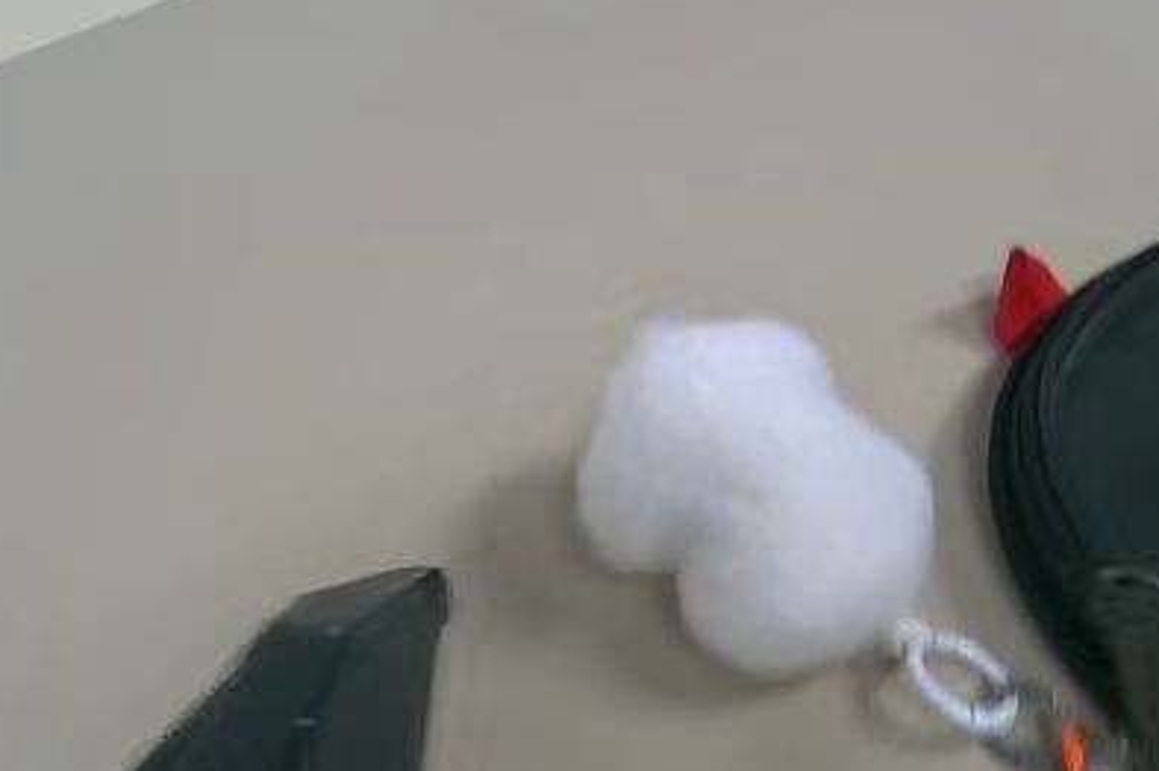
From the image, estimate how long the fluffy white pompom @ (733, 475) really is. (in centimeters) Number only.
6.5
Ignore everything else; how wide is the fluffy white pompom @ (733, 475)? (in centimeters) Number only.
4.3
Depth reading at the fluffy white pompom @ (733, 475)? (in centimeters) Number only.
19.1
